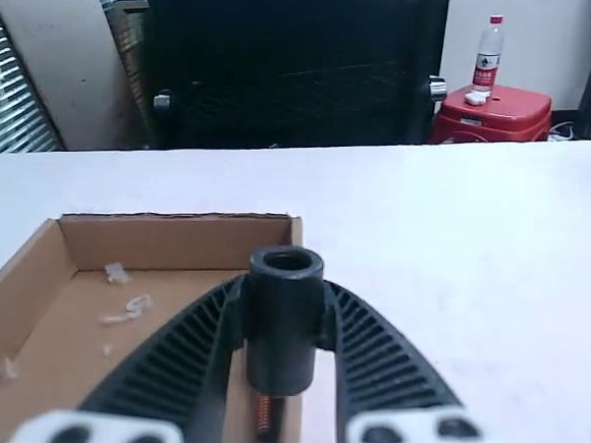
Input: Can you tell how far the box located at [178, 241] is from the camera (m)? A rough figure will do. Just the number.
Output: 0.31
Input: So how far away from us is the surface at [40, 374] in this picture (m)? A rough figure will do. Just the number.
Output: 0.25
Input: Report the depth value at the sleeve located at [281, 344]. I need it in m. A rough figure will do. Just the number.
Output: 0.12
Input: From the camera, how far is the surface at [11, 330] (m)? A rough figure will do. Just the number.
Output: 0.26
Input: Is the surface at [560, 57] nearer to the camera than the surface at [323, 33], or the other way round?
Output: surface at [323, 33]
